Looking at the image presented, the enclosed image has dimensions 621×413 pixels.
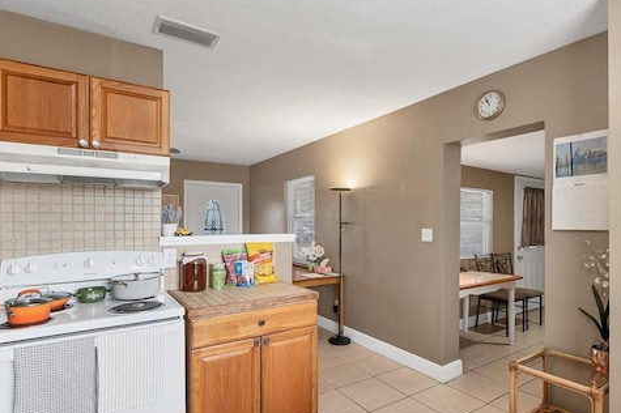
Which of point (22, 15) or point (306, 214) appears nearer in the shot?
point (22, 15)

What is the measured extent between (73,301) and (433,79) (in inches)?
110

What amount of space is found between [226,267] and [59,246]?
956mm

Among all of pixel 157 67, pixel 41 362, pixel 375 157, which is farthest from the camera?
pixel 375 157

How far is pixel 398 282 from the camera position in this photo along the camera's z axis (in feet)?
11.0

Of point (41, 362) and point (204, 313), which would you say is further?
point (204, 313)

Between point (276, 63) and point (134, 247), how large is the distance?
1.56 meters

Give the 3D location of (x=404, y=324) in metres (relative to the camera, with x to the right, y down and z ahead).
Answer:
(0.91, 1.14, 3.26)

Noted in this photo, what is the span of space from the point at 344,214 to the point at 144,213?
7.73 feet

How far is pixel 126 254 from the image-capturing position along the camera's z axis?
7.23 feet

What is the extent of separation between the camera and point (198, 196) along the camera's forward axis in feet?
20.8

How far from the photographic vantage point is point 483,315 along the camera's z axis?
476 centimetres

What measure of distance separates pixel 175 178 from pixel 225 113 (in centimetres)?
286

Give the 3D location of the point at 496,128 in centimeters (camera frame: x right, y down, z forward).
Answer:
(138, -57, 256)

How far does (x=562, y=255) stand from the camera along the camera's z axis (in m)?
2.10

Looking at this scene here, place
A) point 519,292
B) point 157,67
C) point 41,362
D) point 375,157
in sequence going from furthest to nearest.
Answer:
point 519,292 > point 375,157 > point 157,67 > point 41,362

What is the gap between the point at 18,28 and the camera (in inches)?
82.8

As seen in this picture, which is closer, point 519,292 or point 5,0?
point 5,0

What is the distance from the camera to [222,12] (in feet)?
6.52

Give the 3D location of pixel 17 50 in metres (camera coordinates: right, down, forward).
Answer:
(-1.58, -0.84, 2.09)

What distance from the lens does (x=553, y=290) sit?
2134 mm

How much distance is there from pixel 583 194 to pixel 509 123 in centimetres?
72

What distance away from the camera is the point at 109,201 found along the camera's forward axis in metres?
2.27
